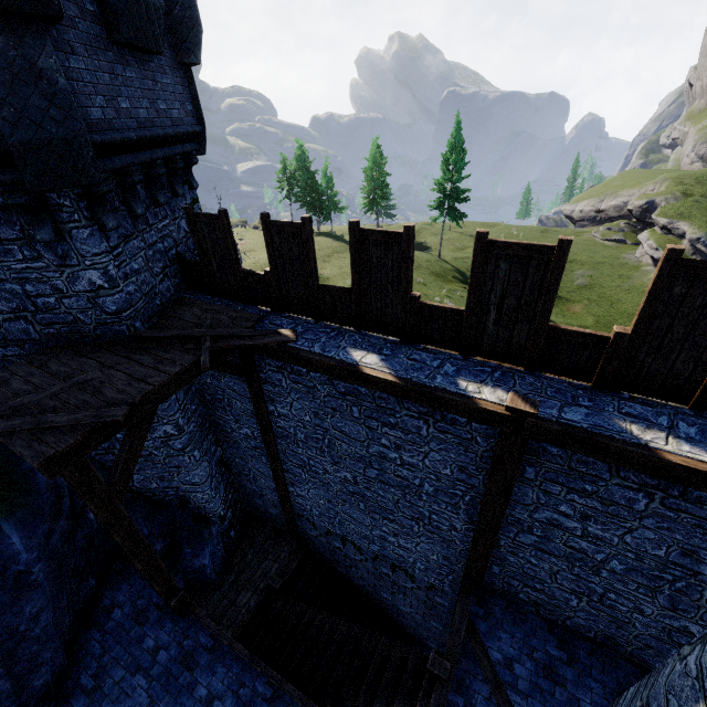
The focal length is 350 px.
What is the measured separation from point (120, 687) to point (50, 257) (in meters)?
7.77

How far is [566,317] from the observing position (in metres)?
36.5

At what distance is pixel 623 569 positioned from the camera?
541cm

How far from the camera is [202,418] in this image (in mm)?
9352

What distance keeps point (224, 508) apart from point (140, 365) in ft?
20.5

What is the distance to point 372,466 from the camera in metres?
7.26

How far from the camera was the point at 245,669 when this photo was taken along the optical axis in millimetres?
6594

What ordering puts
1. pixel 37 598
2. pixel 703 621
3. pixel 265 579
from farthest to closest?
pixel 265 579, pixel 37 598, pixel 703 621

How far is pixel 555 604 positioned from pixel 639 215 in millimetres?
59528

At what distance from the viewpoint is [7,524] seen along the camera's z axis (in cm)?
564

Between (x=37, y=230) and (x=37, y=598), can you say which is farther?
(x=37, y=598)

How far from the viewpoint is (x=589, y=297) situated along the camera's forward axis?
38.8 metres

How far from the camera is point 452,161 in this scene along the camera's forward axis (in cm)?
3812

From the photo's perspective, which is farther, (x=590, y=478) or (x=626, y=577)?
(x=626, y=577)

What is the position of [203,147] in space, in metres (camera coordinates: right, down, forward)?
(-3.88, -5.35, 9.17)

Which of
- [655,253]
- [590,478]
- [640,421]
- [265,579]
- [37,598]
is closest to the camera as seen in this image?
[640,421]

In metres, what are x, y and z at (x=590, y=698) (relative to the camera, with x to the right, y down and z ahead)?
(4.05, 5.89, 6.04)

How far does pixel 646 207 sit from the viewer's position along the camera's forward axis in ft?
155

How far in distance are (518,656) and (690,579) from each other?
11.1 feet

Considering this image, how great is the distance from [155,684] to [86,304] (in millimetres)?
7050

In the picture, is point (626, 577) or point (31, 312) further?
point (31, 312)

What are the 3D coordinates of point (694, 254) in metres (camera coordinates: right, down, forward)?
(36.15, -10.49, 37.50)

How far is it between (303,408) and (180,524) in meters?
5.72
